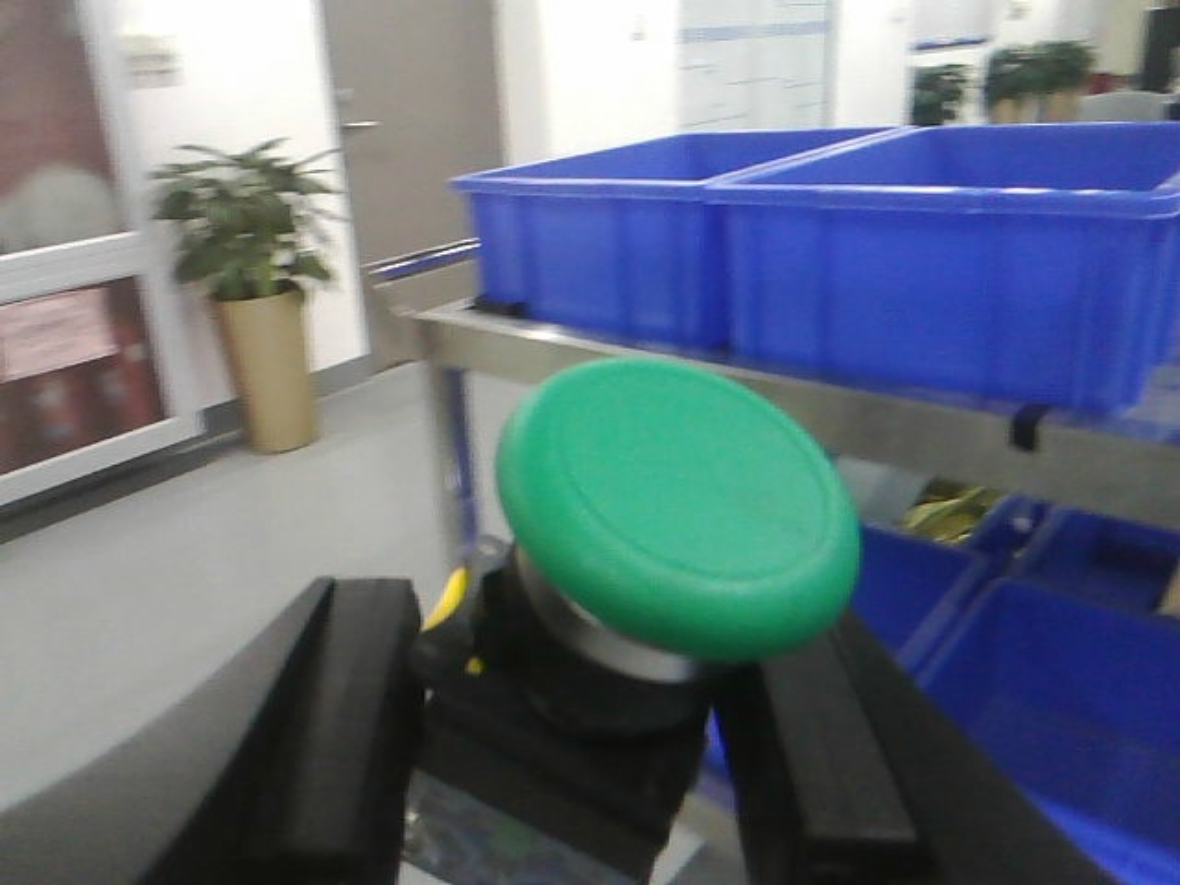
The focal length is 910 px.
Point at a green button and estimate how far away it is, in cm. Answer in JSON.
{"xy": [666, 496], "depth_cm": 9.5}
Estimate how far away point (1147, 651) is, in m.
0.990
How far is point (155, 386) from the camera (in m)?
3.004
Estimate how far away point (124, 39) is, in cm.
288.9
